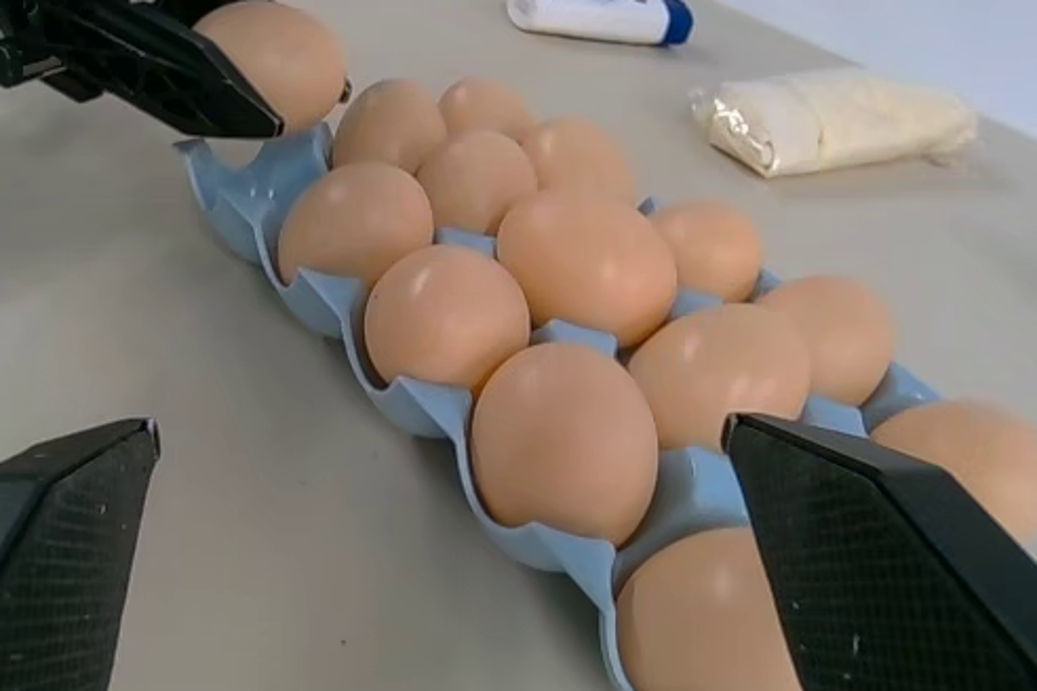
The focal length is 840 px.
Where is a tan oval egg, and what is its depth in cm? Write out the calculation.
Location: (563, 437)
Edges: (473, 423), (656, 455)
Size in the image = sqrt((656 - 473)^2 + (455 - 423)^2) = 186 px
Physical size ≈ 4.1 cm
Depth = focal length * physical size / size in the image = 840 * 4.1 / 186 = 18.5 cm
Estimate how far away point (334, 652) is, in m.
0.17
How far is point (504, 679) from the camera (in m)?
0.17
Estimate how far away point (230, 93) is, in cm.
23.9
